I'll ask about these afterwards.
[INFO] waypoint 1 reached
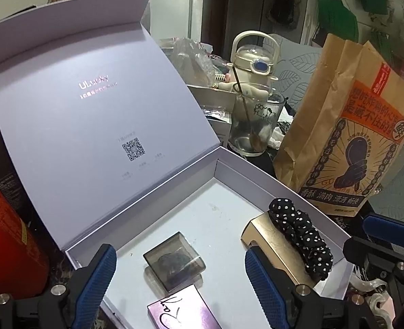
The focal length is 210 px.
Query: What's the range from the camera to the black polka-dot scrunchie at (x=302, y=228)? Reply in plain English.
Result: The black polka-dot scrunchie at (x=302, y=228) has a depth from the camera of 18.3 cm.
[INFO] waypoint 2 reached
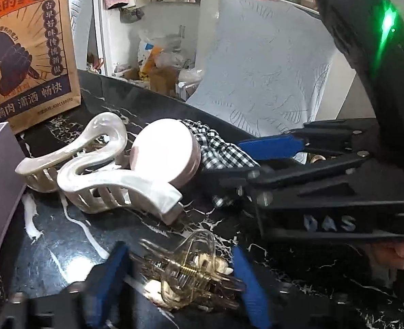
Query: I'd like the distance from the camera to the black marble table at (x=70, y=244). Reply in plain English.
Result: Measured from the camera, the black marble table at (x=70, y=244) is 11.1 cm away.
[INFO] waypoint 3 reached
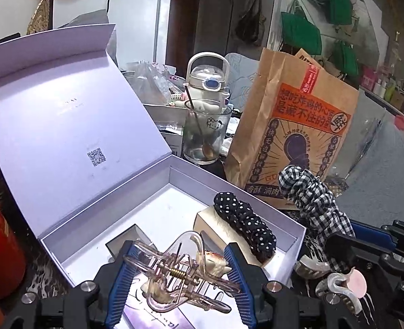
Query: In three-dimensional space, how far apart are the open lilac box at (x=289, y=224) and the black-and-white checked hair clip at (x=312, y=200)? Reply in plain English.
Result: The 3D distance between the open lilac box at (x=289, y=224) and the black-and-white checked hair clip at (x=312, y=200) comes to 12.4 cm.
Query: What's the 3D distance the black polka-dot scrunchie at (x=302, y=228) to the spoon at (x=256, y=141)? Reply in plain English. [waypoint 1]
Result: A string stretched from the black polka-dot scrunchie at (x=302, y=228) to the spoon at (x=256, y=141) would measure 19.3 cm.
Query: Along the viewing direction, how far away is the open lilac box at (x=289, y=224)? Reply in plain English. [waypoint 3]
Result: Relative to the camera, the open lilac box at (x=289, y=224) sits at a depth of 24.7 cm.
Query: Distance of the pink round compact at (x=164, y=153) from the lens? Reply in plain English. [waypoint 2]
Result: Measured from the camera, the pink round compact at (x=164, y=153) is 13.4 cm away.
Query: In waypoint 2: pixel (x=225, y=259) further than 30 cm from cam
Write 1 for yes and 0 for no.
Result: 0
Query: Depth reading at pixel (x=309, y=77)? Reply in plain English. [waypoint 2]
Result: In camera coordinates, pixel (x=309, y=77) has a depth of 57.8 cm.
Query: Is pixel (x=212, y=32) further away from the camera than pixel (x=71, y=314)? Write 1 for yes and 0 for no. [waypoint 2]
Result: 1
